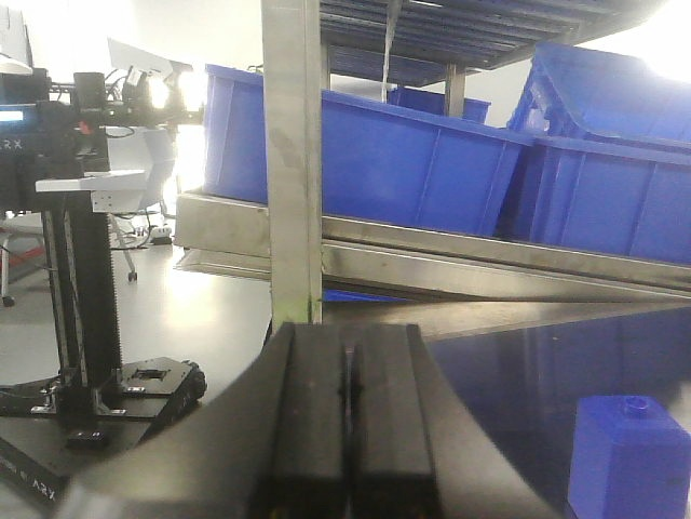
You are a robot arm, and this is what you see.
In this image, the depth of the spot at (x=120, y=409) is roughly 139.3 cm.
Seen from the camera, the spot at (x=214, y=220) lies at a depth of 67.4 cm.
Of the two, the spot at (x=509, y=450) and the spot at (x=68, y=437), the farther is the spot at (x=68, y=437).
